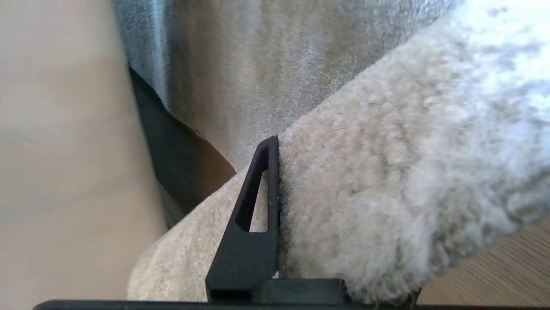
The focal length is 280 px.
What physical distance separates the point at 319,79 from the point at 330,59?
21 millimetres

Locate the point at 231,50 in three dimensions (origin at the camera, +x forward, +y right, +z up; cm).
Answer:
(31.7, -5.2, 12.1)

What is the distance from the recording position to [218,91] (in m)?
0.372

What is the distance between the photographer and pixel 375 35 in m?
0.192

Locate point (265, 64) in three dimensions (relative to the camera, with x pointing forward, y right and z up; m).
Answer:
(0.286, -0.012, 0.094)

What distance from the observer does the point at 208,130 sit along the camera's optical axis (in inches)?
17.15

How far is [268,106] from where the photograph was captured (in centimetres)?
31.0

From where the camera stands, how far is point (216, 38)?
32.7 cm

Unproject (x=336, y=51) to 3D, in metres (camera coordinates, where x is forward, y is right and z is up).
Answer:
(0.220, 0.048, 0.083)

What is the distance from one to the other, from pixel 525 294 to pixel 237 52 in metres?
0.323

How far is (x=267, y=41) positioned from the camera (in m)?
0.272

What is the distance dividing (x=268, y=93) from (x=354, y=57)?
11.3 cm

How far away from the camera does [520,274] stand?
182mm

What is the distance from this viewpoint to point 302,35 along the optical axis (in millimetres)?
238

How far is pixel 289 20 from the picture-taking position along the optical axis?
0.243m
